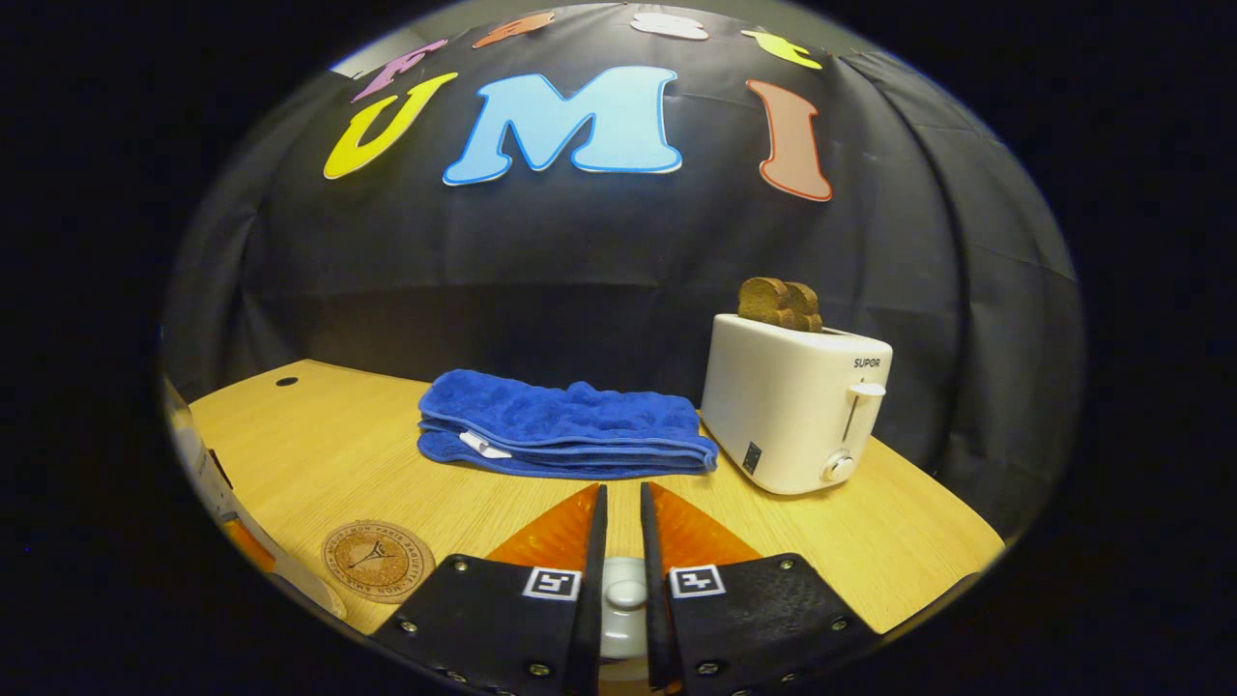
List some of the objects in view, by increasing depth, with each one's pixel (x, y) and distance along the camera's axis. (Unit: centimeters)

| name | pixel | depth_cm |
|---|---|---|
| white toaster | [795, 411] | 21.1 |
| brown bread slice | [804, 302] | 27.8 |
| brown bread slice | [764, 300] | 30.0 |
| blue towel | [517, 427] | 30.6 |

